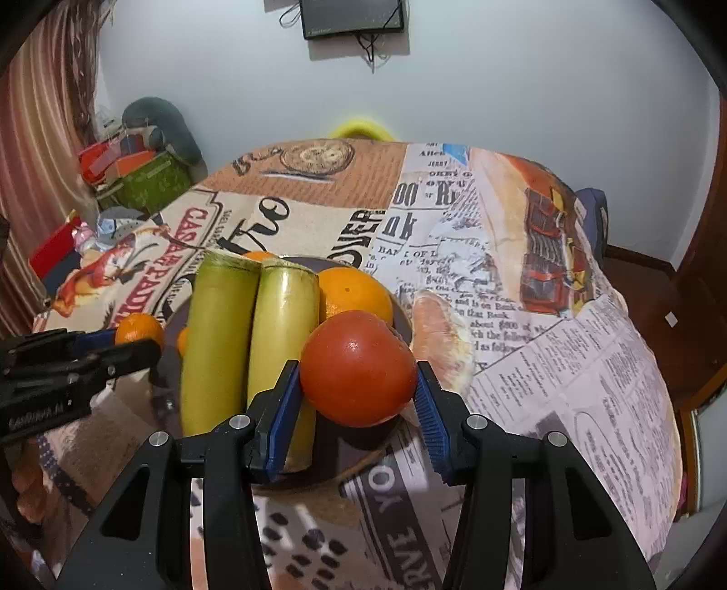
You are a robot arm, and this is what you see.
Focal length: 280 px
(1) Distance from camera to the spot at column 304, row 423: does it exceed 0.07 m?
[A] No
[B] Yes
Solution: B
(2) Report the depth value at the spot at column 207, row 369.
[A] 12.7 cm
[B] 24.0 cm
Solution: A
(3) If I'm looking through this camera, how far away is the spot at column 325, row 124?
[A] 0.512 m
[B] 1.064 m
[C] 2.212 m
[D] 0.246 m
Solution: B
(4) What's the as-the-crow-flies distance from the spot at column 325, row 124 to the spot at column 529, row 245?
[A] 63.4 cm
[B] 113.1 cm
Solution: B
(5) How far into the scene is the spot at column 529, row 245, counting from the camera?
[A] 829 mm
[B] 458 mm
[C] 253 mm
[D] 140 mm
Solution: C
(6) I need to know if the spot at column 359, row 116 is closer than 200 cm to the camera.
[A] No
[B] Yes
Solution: B
